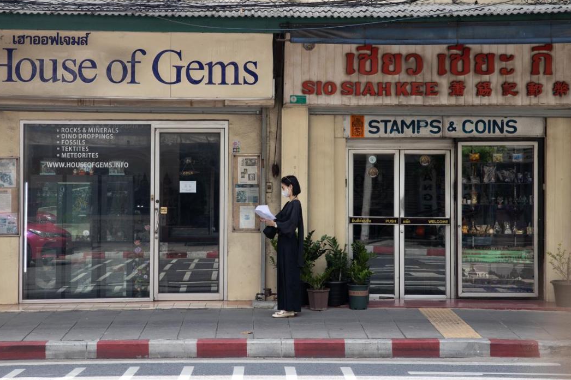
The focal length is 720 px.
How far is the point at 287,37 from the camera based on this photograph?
1005 cm

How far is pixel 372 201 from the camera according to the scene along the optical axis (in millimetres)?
11196

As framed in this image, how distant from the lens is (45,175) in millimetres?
10750

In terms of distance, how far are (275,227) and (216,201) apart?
5.46 feet

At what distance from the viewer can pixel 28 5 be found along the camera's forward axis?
984 centimetres

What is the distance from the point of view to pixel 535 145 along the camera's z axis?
1106 centimetres

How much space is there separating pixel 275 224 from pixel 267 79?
217 cm

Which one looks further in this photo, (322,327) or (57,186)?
(57,186)

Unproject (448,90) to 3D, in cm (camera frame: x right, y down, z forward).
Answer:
(237, -145, 1054)

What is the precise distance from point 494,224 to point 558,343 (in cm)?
325

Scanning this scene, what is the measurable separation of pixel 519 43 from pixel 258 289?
5099mm

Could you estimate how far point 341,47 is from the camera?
10.5 meters

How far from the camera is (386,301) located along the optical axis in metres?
11.0

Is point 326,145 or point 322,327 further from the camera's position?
point 326,145

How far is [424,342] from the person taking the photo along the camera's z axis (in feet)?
27.5

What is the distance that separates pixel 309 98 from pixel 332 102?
33 cm

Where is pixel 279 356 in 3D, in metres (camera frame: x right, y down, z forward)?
(-0.07, 1.90, 8.31)

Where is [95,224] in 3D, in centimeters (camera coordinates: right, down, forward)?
(-286, 53, 1090)

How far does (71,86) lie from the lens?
33.3ft

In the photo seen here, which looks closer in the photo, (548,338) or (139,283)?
(548,338)

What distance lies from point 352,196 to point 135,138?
3.41m
